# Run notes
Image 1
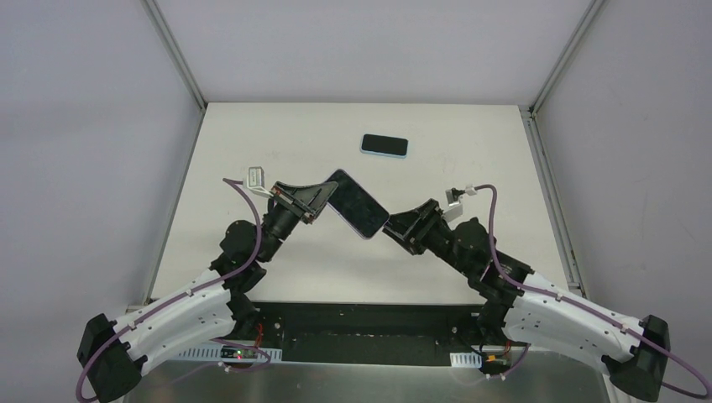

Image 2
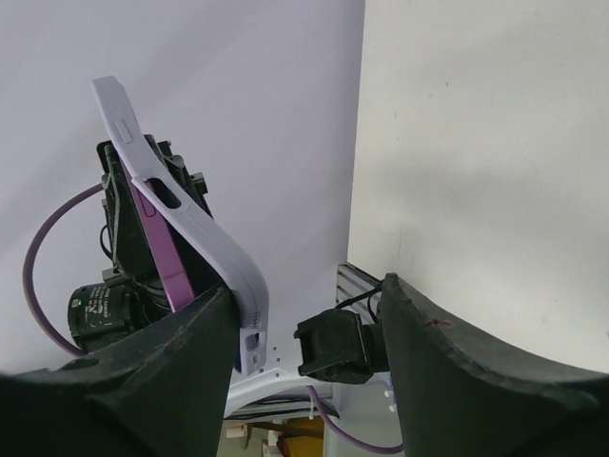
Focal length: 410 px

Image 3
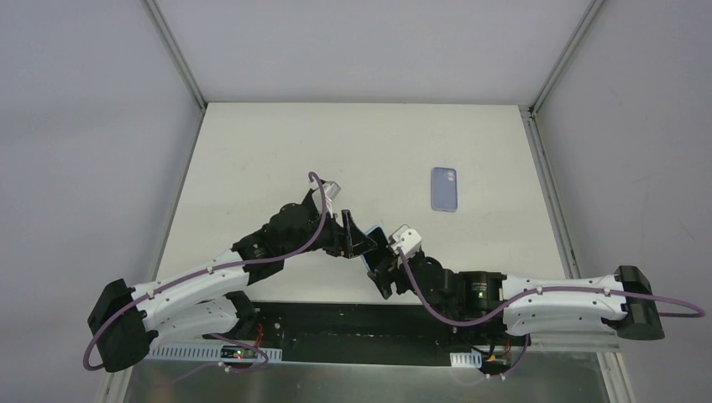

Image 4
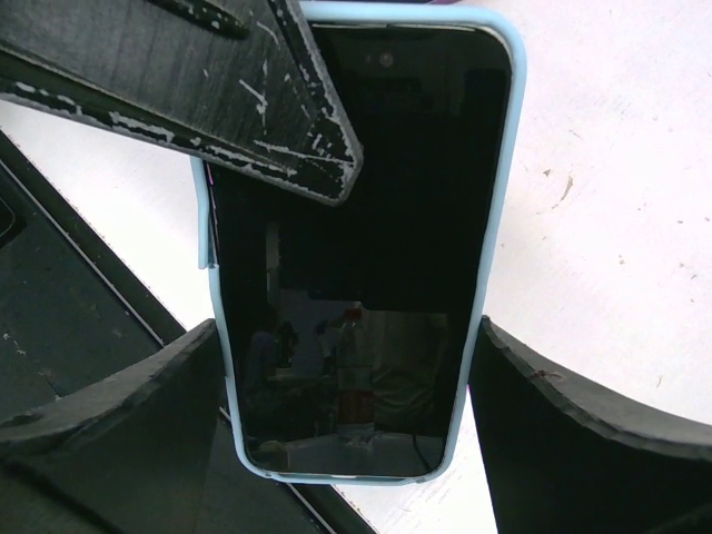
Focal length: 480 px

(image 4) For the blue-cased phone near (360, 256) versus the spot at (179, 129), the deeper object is the blue-cased phone near (360, 256).
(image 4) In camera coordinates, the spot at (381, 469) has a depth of 153 millimeters.
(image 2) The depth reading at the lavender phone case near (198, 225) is 134 millimeters.
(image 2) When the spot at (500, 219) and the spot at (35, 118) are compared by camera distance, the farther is the spot at (35, 118).
